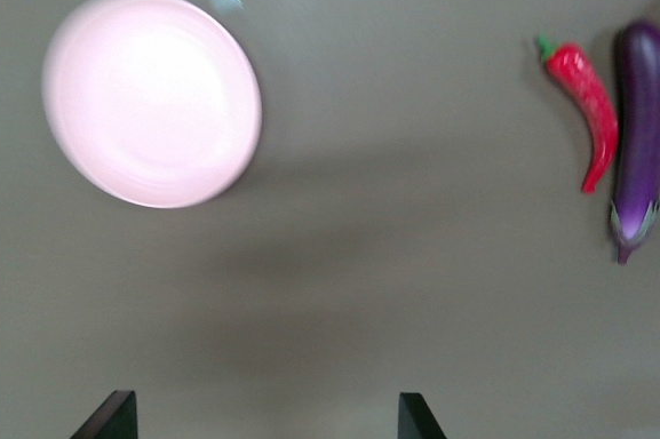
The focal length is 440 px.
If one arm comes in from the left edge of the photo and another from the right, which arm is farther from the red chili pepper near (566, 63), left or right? Left.
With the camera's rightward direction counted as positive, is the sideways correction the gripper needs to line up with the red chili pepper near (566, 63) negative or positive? Positive.
